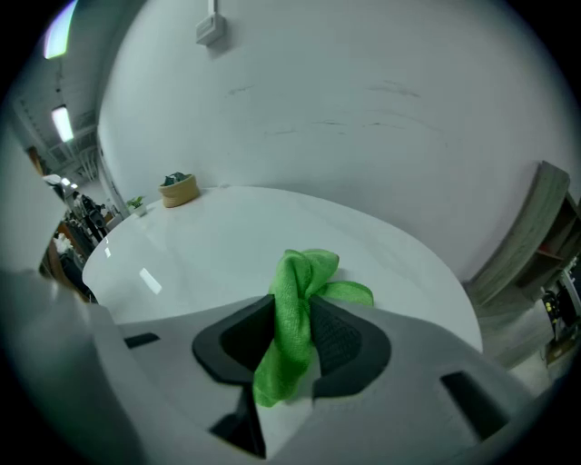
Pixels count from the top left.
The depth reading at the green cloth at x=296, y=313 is 95 mm.
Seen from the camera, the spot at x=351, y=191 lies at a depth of 365 mm.
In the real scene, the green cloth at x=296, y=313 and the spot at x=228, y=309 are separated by 51 mm, point to point.
